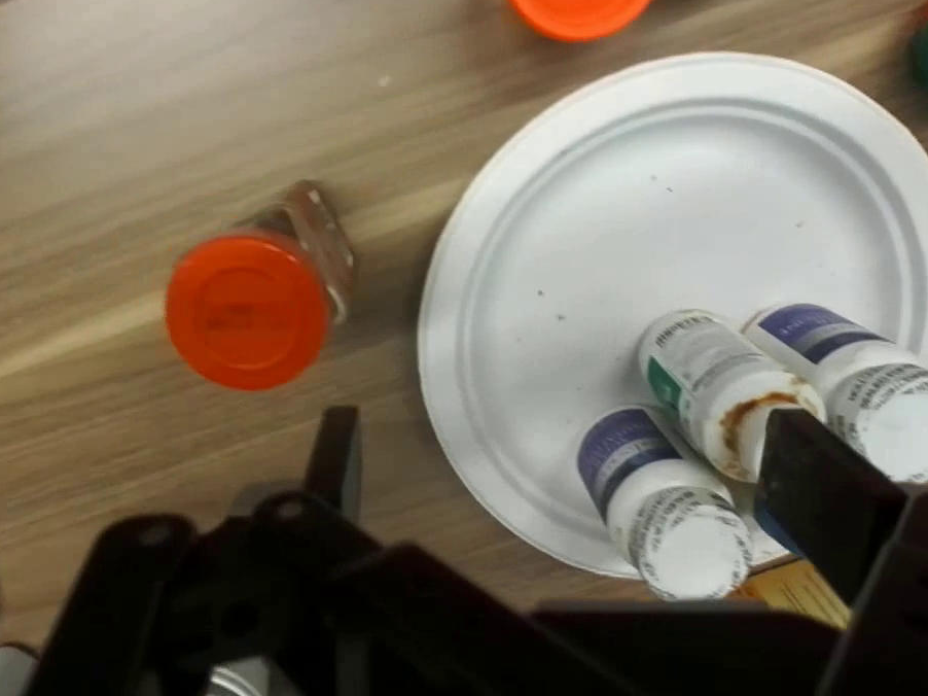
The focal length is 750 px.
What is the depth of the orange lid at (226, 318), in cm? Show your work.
Actual span ~ 4.4 cm
Endpoints: (170, 337), (321, 286)
Apparent span = sqrt((321 - 170)**2 + (337 - 286)**2) = 159 px
Distance from the camera = focal length * actual span / apparent span = 750 * 4.4 / 159 = 20.8 cm
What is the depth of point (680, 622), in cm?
9.4
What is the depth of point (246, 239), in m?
0.198
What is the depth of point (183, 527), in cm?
11.0
